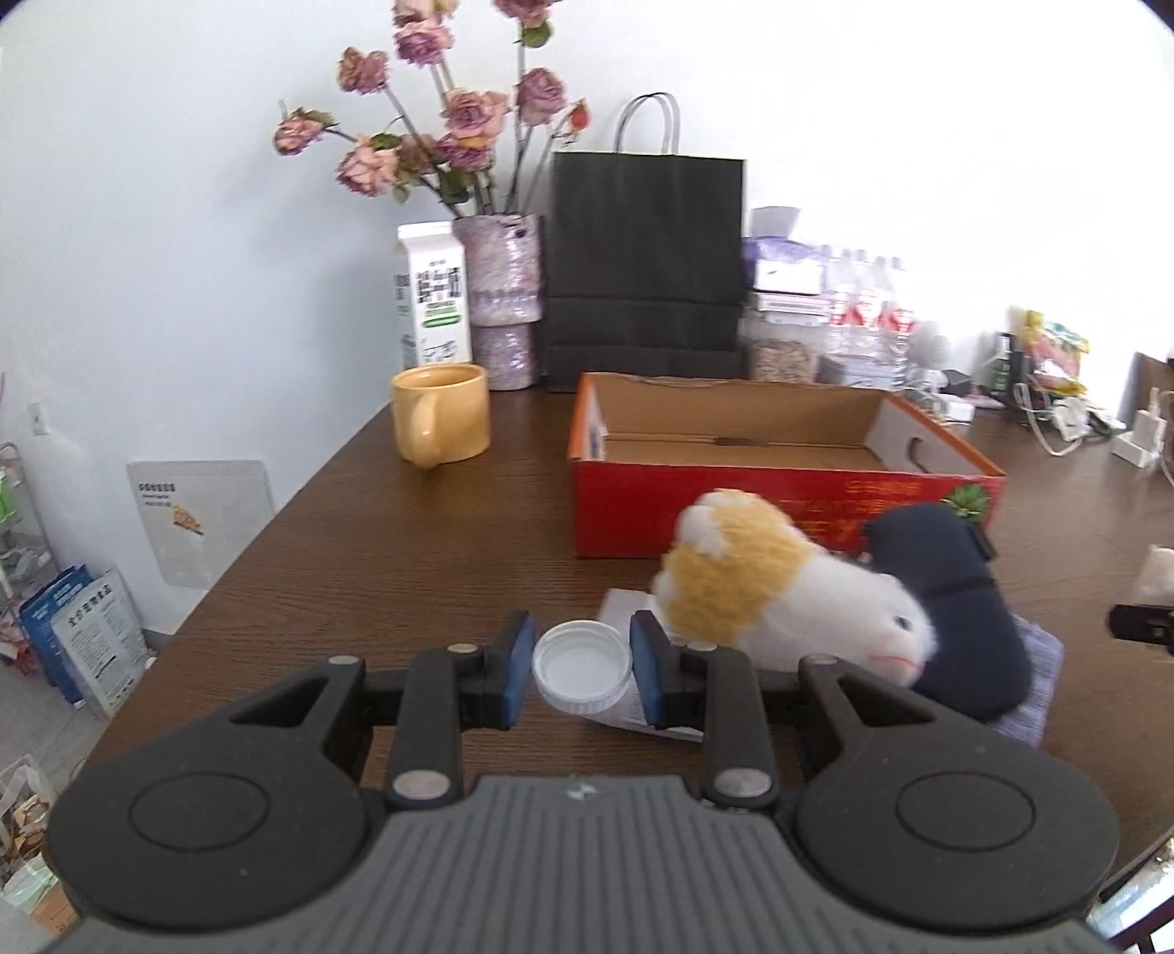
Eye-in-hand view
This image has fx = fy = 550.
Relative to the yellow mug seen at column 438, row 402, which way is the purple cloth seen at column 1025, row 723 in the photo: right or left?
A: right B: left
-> A: right
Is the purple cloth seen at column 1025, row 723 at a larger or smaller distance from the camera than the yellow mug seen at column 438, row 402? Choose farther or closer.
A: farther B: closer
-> B: closer
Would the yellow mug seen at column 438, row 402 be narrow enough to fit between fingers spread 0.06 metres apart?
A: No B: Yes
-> A: No
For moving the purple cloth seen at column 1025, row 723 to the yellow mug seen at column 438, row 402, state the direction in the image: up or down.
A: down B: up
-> B: up
